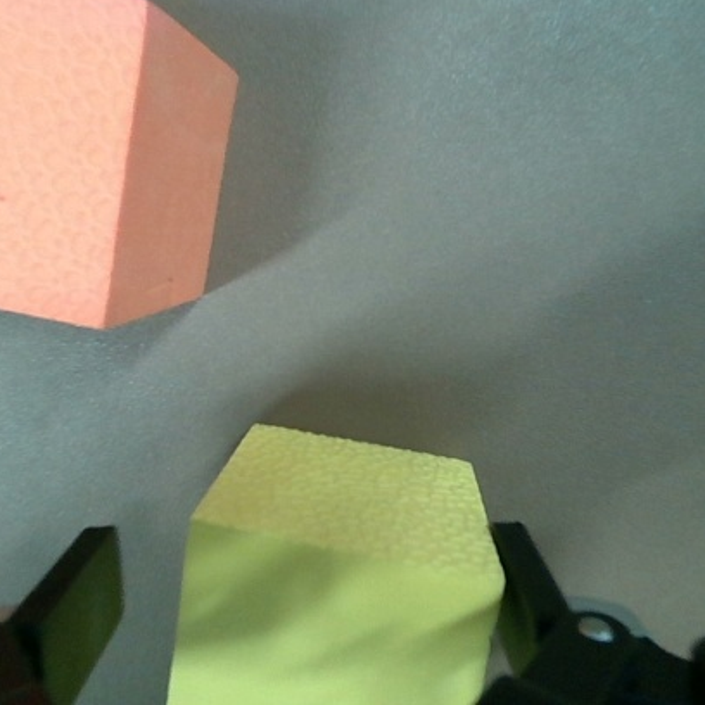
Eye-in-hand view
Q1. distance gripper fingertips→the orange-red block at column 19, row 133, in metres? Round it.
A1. The orange-red block at column 19, row 133 is 0.11 metres away.

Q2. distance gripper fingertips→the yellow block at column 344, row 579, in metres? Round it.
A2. The yellow block at column 344, row 579 is 0.04 metres away.

